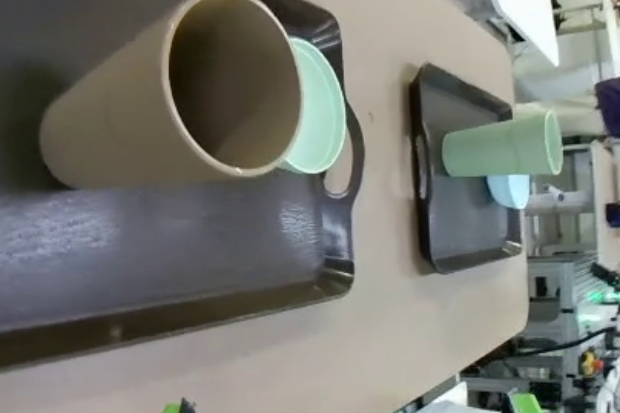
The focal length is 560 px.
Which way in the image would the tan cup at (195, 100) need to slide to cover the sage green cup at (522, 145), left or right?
Right

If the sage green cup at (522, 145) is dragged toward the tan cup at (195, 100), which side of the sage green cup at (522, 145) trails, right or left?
Right

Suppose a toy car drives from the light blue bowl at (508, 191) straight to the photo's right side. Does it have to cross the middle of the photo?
No

